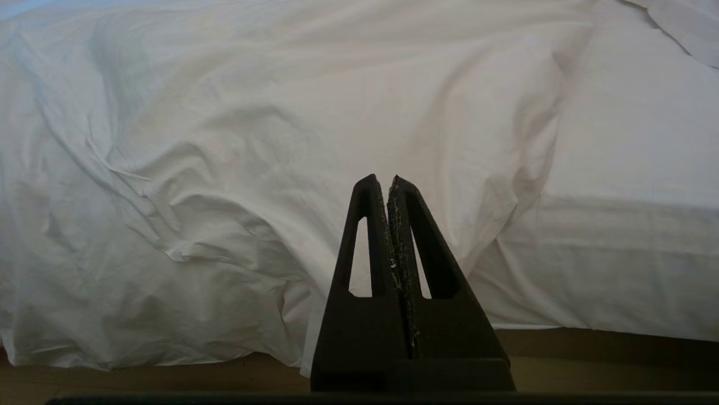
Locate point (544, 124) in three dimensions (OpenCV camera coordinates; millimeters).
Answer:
(173, -74, 340)

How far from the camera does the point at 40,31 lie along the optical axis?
55.8cm

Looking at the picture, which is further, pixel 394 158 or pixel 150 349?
pixel 150 349

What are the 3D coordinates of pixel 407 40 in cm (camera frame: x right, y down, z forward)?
(5.2, -17.9, 39.8)

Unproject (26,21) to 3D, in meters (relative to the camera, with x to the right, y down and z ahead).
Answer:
(-0.542, -0.296, 0.588)

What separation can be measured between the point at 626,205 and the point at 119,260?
55.8 centimetres

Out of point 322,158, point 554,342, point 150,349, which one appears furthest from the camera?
point 554,342

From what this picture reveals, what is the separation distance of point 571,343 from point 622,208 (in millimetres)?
411

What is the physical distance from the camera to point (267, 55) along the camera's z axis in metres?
0.387

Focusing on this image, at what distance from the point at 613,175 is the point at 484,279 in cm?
17.7

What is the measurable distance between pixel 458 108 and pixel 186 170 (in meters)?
0.275

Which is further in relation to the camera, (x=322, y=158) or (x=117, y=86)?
(x=117, y=86)

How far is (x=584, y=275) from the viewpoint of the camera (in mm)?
426

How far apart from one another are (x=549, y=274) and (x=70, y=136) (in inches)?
23.06

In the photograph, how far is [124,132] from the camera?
0.398 m

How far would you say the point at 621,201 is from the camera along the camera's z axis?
37.4 centimetres

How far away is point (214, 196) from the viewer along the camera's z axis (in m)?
0.358

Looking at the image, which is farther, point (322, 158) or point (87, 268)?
point (87, 268)

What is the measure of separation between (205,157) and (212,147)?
0.040 ft

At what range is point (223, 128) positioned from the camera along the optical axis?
364 millimetres

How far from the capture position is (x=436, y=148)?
0.342 meters

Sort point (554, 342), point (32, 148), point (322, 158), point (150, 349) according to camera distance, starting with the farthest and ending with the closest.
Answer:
point (554, 342), point (150, 349), point (32, 148), point (322, 158)

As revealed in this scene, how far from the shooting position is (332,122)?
34.5 centimetres
